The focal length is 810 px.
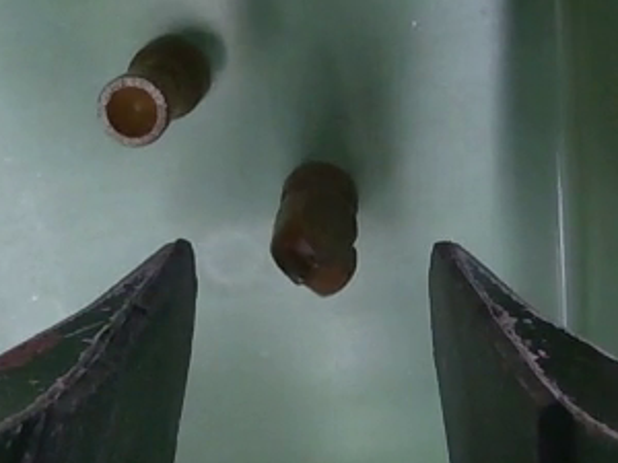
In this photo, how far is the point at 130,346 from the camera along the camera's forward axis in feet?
0.322

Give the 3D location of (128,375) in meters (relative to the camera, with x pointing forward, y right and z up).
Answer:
(0.097, -0.021, -0.017)

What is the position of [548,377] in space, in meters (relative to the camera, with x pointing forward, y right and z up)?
(0.087, 0.026, -0.015)

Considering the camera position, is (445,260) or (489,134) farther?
(489,134)

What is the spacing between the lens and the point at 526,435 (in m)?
0.081

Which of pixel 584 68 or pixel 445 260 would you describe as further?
pixel 584 68

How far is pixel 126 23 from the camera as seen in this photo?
17.0 cm

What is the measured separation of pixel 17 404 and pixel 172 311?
4.7 centimetres

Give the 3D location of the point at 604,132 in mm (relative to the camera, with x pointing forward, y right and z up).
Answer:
(149, 56, 19)

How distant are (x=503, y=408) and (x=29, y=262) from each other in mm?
135

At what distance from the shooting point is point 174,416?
12.7 cm

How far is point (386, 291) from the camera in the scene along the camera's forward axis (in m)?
0.190

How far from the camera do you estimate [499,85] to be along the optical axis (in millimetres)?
169

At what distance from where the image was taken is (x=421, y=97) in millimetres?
171

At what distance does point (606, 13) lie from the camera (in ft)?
0.442

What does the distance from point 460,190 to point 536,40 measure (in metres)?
0.037

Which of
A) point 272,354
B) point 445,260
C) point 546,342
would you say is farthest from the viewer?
point 272,354

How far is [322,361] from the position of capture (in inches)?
7.83

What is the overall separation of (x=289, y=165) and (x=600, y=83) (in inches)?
2.70

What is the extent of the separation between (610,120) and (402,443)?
101 millimetres

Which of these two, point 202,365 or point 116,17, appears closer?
point 116,17

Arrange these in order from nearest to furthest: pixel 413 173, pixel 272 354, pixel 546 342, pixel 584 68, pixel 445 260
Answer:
pixel 546 342 < pixel 445 260 < pixel 584 68 < pixel 413 173 < pixel 272 354

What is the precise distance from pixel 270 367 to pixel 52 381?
117 millimetres
